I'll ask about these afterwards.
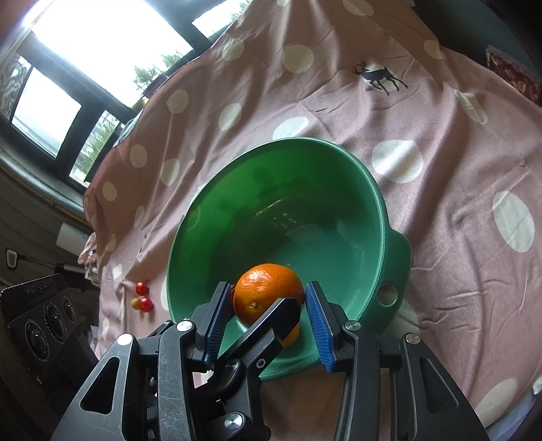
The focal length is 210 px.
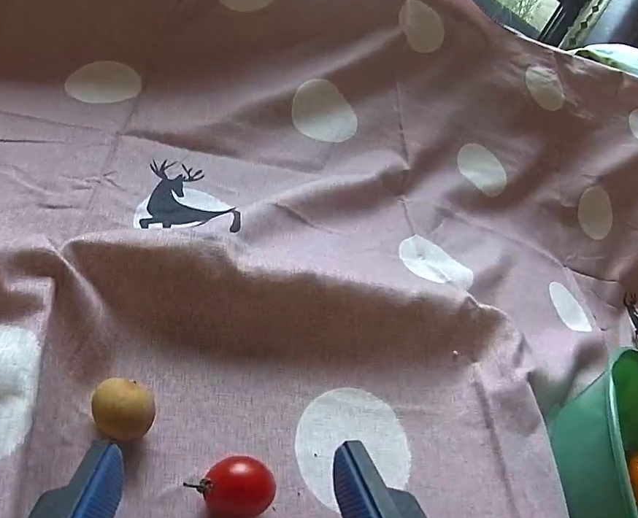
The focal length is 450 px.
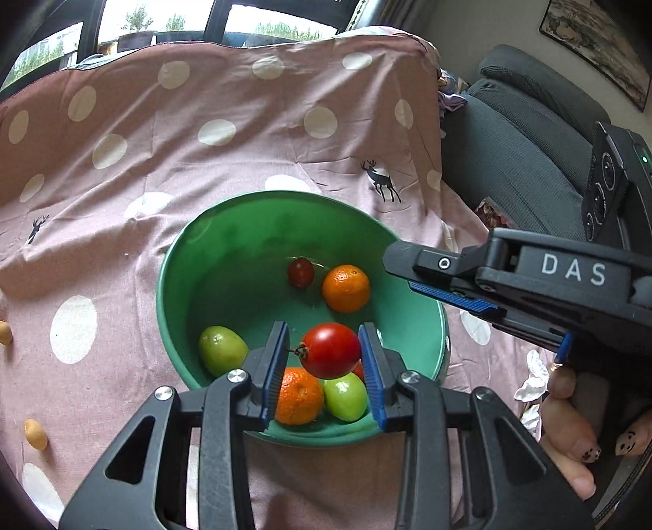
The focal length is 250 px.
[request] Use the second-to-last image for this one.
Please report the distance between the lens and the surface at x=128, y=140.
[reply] approx. 299 millimetres
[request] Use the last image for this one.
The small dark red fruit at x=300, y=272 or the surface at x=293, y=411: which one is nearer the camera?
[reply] the surface at x=293, y=411
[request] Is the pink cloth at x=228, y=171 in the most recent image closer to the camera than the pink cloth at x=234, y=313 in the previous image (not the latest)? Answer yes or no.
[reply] no
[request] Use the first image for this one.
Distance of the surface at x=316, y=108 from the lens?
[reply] approx. 303 millimetres
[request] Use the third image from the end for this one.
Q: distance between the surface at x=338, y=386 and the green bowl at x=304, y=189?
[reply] approx. 198 millimetres
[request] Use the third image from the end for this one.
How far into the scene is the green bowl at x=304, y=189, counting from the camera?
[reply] approx. 224 millimetres
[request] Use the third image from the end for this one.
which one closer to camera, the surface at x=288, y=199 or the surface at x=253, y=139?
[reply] the surface at x=288, y=199
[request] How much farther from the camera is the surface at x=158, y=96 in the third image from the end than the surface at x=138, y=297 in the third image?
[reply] 258 millimetres
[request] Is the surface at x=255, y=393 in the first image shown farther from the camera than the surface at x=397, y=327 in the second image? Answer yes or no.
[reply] no
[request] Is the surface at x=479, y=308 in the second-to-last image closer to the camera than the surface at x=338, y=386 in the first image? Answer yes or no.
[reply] no
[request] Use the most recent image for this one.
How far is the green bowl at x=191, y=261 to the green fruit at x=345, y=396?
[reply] approx. 149 millimetres
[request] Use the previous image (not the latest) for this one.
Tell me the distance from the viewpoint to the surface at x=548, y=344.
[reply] approx. 345 millimetres
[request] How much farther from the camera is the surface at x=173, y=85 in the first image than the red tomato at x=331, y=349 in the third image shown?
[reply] 307 millimetres
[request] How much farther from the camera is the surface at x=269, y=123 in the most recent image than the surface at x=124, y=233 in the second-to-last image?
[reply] 203 millimetres
